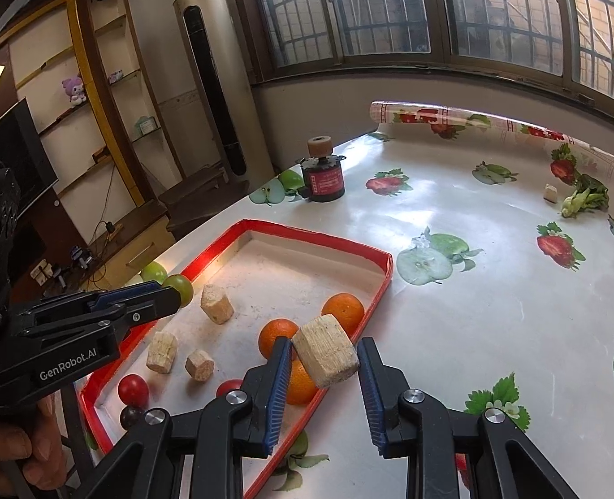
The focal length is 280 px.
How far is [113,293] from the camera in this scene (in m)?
0.154

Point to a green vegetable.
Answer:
(584, 198)

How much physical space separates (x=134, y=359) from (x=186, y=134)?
2035mm

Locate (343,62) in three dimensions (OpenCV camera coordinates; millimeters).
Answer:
(205, -1156, 1399)

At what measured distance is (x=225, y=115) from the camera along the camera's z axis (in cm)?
167.0

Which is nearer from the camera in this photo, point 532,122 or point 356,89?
point 532,122

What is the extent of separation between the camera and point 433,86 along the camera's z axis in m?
1.045

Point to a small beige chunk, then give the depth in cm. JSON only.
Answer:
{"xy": [550, 193], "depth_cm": 29.4}

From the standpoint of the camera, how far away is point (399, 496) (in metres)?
0.116

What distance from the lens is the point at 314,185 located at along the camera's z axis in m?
0.388

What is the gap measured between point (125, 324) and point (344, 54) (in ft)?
5.929

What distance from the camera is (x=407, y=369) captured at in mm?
187

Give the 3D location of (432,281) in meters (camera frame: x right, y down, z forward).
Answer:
(0.122, 0.030, 0.247)

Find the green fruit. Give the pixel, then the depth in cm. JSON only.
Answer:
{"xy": [181, 289], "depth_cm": 18.2}

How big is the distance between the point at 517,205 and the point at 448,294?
8.55 inches

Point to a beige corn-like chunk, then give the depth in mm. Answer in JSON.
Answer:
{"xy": [325, 357], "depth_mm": 105}

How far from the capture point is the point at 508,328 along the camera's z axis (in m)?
0.185

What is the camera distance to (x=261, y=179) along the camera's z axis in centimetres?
209.5

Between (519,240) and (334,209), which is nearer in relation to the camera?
(519,240)

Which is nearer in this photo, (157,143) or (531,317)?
(531,317)

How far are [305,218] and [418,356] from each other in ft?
0.791
